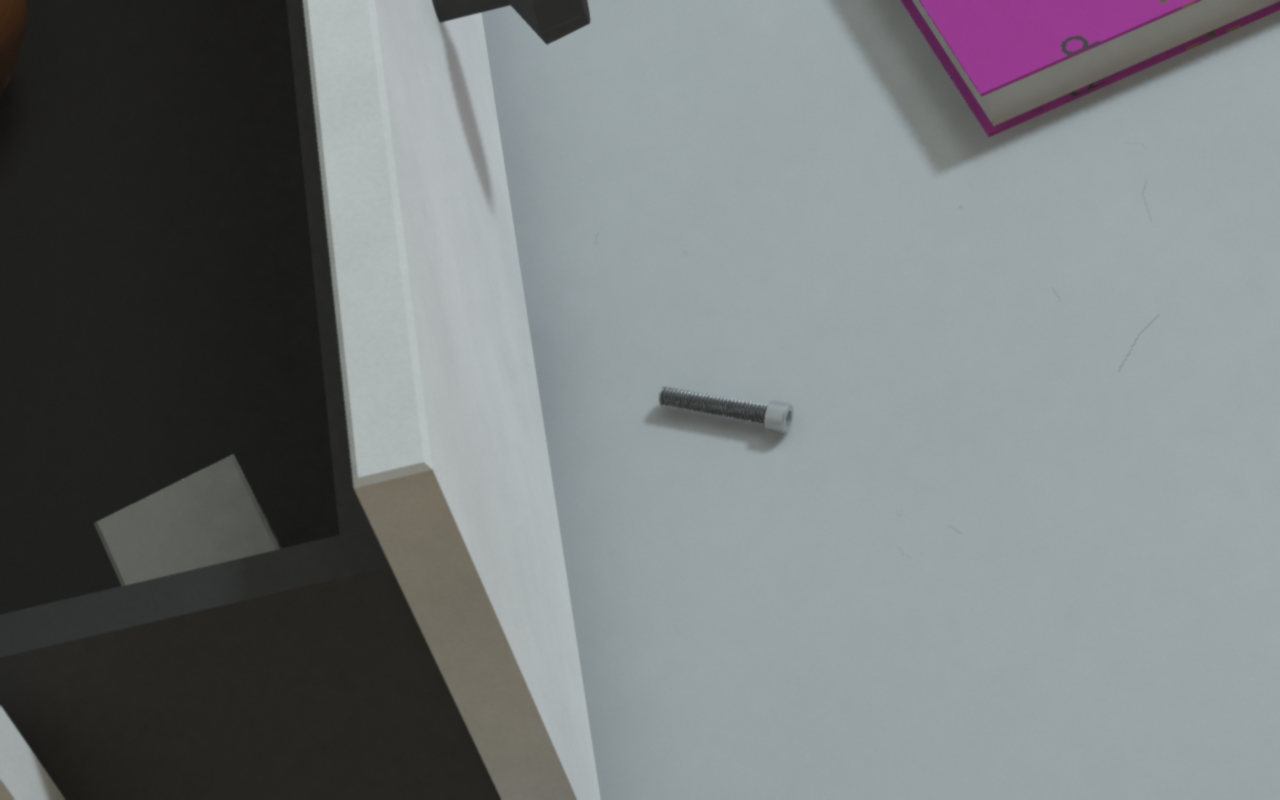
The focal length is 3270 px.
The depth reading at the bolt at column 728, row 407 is 0.650 m.
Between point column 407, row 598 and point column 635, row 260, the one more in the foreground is point column 407, row 598.
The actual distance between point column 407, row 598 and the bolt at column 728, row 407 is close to 0.159 m.
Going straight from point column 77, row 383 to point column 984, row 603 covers 0.194 m.
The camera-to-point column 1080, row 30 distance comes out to 0.678 m.
